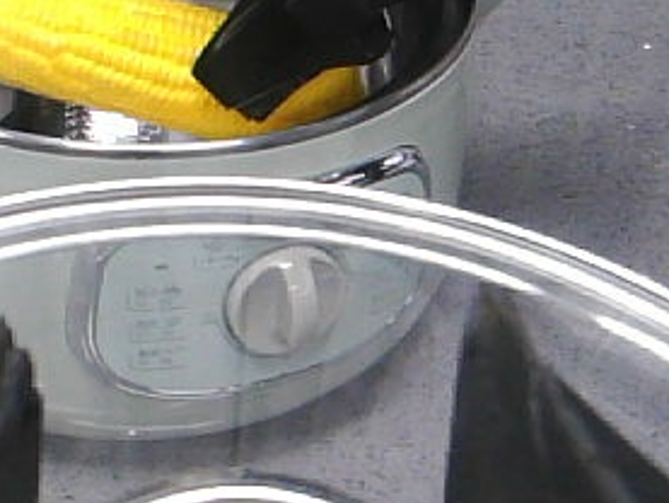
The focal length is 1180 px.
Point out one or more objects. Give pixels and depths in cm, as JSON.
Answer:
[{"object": "yellow corn", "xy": [76, 42], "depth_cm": 40.5}]

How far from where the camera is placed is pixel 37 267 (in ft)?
1.14

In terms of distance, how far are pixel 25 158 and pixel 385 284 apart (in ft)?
0.42

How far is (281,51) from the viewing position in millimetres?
380

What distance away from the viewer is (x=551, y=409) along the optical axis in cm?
10.4

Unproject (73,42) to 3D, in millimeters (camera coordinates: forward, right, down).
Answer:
(405, -91, -73)

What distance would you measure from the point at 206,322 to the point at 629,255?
0.769 feet

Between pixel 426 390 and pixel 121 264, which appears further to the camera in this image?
pixel 426 390

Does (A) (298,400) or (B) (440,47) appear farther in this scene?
(A) (298,400)

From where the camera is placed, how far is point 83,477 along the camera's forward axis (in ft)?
1.29

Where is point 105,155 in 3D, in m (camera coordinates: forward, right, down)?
(0.325, -0.064, -0.026)

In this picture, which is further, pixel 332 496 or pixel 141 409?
pixel 141 409

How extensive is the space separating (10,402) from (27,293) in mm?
254

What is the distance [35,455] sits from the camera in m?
0.12

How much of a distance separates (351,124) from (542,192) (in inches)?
8.92

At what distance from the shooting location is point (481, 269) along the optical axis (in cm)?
20.7

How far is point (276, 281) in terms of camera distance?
1.171ft

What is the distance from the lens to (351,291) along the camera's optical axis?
1.252 ft
